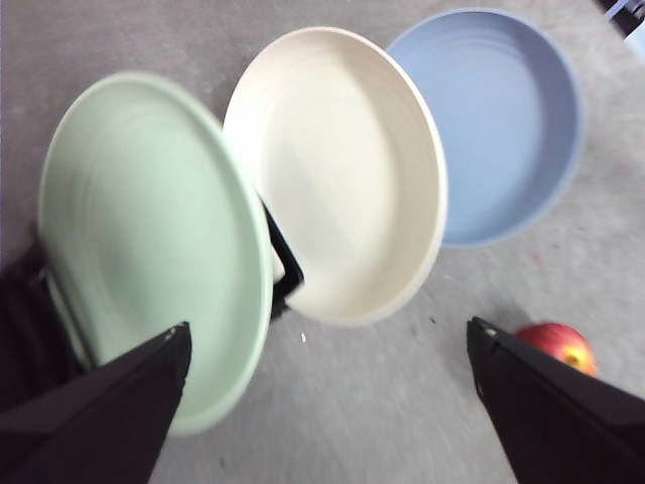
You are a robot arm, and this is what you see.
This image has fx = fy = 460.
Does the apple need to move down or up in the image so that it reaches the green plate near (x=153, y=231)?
up
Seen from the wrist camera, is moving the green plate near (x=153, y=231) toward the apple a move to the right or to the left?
right
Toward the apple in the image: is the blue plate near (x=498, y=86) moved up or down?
down
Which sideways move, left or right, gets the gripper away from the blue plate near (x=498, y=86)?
left
